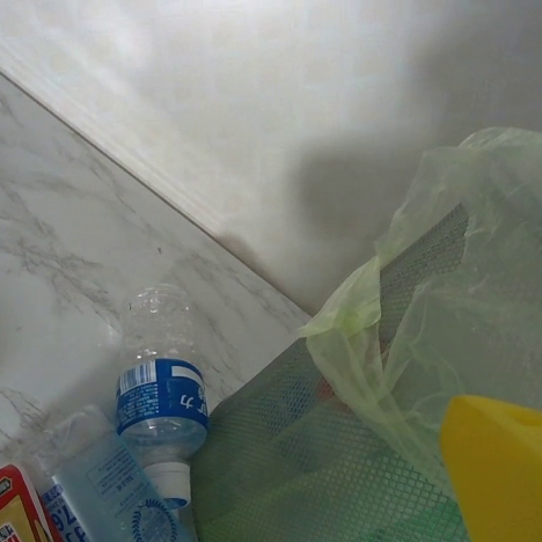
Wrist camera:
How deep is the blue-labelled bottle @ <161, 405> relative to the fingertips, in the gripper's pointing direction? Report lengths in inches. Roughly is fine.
6 in

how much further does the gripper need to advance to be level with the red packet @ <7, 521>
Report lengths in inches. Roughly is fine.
2 in

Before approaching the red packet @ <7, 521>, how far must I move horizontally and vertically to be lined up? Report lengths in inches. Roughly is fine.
Left by 4 in, down by 5 in

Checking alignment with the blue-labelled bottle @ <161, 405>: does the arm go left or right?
Left

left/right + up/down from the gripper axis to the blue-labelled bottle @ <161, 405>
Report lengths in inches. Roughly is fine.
Left by 1 in, down by 6 in

